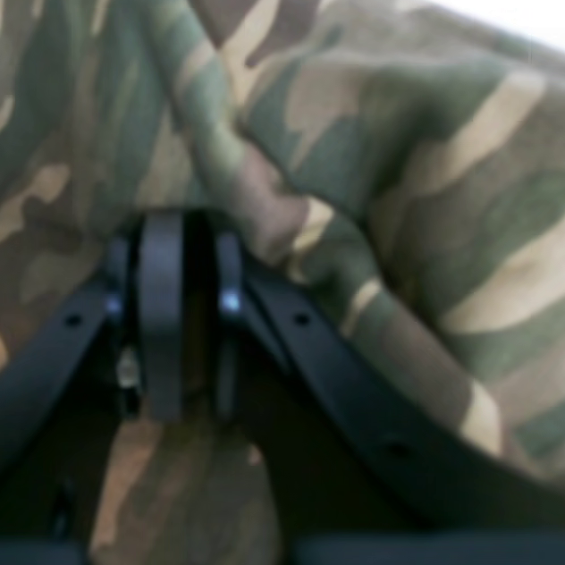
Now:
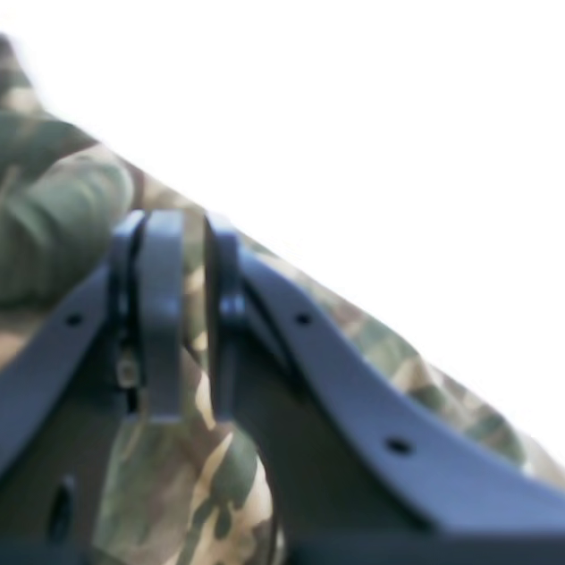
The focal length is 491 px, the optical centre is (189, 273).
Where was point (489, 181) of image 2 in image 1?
out of view
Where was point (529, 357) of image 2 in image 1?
out of view
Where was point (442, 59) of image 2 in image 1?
out of view
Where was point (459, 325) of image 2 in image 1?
out of view
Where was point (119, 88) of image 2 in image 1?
out of view
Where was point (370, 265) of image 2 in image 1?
out of view
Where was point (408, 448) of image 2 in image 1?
on the gripper
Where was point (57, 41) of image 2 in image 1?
out of view
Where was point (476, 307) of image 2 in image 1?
out of view
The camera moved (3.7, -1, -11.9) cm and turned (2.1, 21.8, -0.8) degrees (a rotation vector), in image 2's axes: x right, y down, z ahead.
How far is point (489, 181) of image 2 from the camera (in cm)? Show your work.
Same point in image 1: out of view, so can't triangulate
Depth ≈ 28.3 cm
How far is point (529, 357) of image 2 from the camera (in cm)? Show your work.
Same point in image 1: out of view, so can't triangulate
Depth ≈ 27.2 cm
